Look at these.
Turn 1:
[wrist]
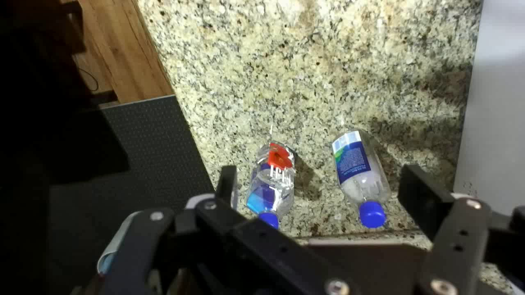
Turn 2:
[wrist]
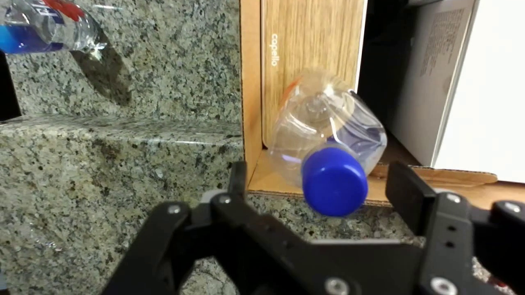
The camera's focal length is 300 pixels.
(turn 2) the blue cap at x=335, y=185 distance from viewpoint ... 137 mm
